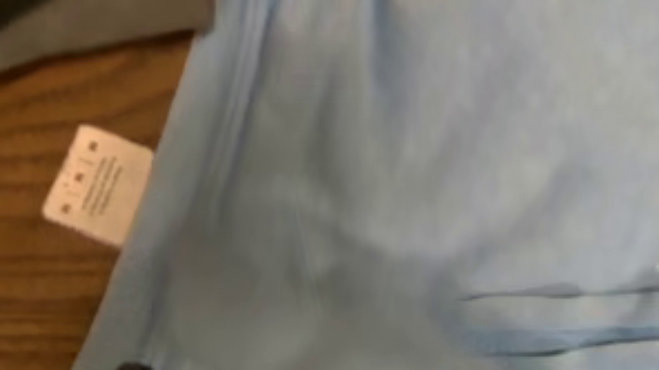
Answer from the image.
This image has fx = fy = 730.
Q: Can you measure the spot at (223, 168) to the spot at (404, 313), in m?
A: 0.060
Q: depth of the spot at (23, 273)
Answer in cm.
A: 18.7
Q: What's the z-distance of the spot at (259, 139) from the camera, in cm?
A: 19.2
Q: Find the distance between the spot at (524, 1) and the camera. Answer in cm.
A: 19.7
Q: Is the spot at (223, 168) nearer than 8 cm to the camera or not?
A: No
